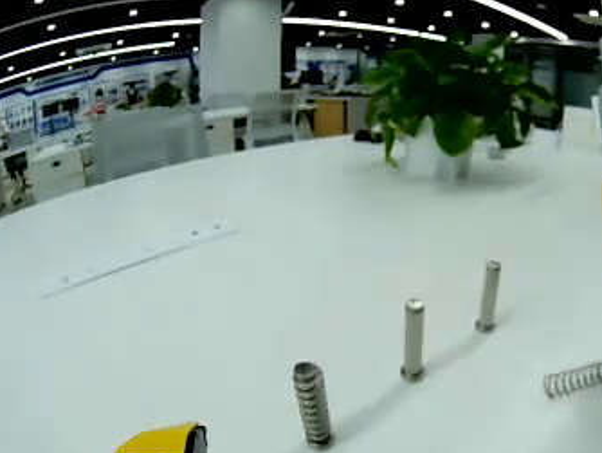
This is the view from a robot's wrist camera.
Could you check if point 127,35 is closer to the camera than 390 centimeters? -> no
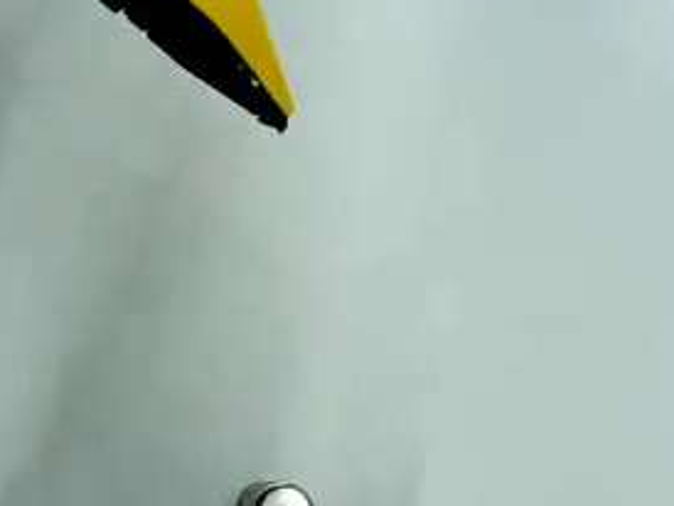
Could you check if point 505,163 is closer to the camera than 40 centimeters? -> yes
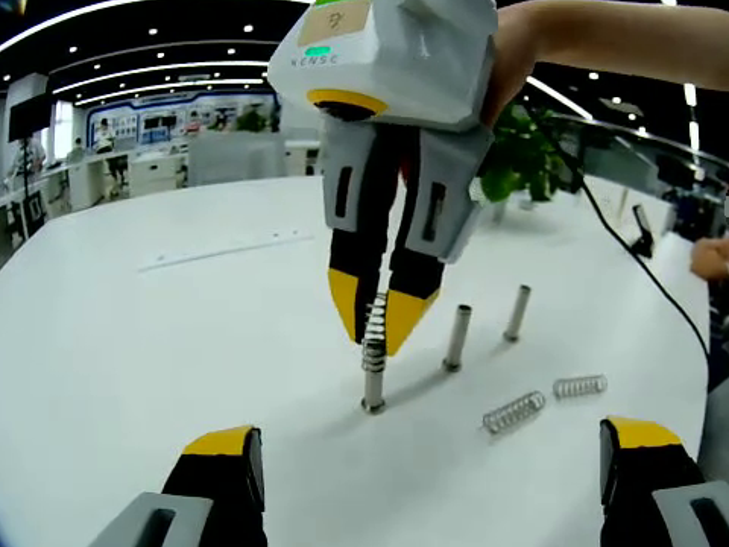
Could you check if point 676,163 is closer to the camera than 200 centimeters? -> no
